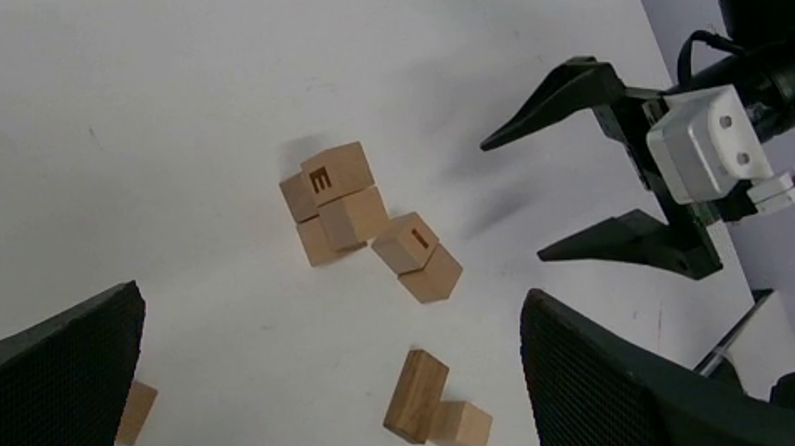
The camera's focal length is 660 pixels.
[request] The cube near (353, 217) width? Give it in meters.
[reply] around 0.039 meters
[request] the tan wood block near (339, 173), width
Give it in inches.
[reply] around 1.5 inches
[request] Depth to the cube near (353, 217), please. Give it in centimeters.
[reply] around 39.9 centimeters
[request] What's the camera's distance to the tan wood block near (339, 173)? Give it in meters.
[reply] around 0.400 meters
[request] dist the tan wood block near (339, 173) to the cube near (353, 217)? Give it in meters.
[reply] around 0.028 meters
